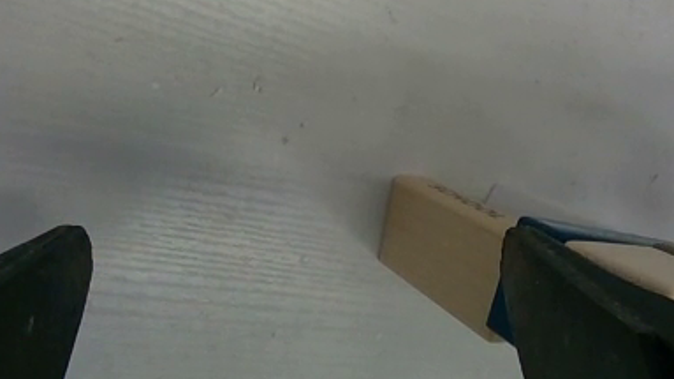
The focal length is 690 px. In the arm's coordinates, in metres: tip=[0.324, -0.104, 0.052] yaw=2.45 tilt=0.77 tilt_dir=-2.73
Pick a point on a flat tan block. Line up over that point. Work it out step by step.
Flat tan block: at (442, 242)
Going straight down, the gripper lands at: (208, 209)
Error right in the image ~ 0.062 m
Error up in the image ~ -0.009 m
Image right, in the arm's axes = (cos(yaw), sin(yaw)) = (cos(2.45), sin(2.45)) = (-0.770, 0.638)
Image up, in the arm's axes = (-sin(yaw), cos(yaw)) = (-0.638, -0.770)
Move = error right * image right + error up * image up = 0.062 * (-0.770, 0.638) + (-0.009) * (-0.638, -0.770) = (-0.042, 0.046) m
Goal = tip + move = (0.324, -0.104) + (-0.042, 0.046) = (0.282, -0.058) m
Length of the move = sqrt((-0.042)**2 + 0.046**2) = 0.062 m
Lined up before the move (within 0.02 m)? 0.062 >= 0.02, so no
